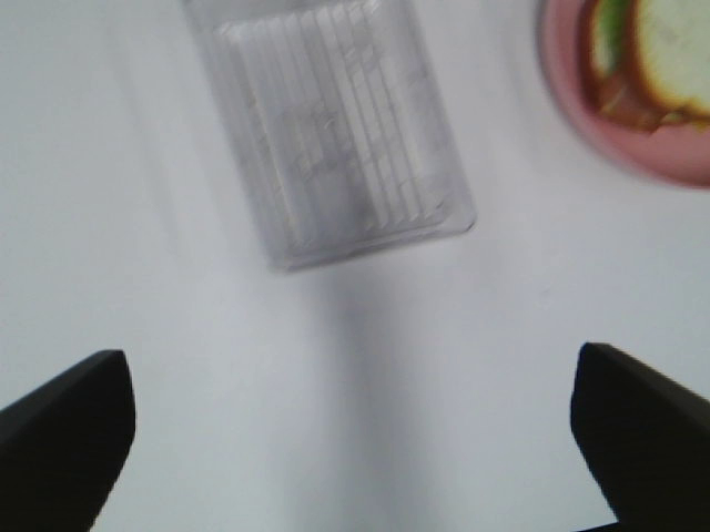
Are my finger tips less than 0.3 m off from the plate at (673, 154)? No
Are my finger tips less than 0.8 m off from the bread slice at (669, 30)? Yes
